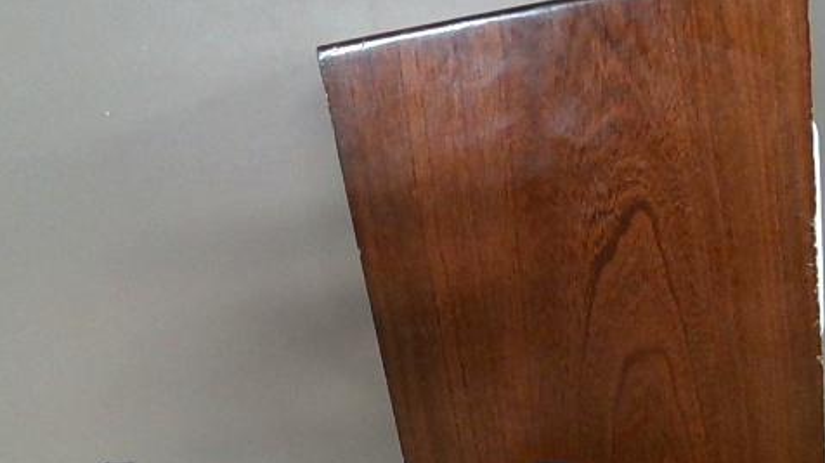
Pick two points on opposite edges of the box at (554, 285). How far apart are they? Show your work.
Physical size: about 25.4 cm
Opposite edges: (372, 321), (818, 233)
Apparent size = sqrt((818 - 372)^2 + (321 - 233)^2) = 455 px
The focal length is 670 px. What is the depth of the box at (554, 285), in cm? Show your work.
Distance from the camera = focal length * physical size / apparent size = 670 * 25.4 / 455 = 37.4 cm
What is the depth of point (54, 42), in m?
0.544
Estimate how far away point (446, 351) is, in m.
0.387
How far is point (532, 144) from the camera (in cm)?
35.9
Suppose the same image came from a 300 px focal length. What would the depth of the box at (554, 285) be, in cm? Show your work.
Distance from the camera = focal length * physical size / apparent size = 300 * 25.4 / 455 = 16.7 cm
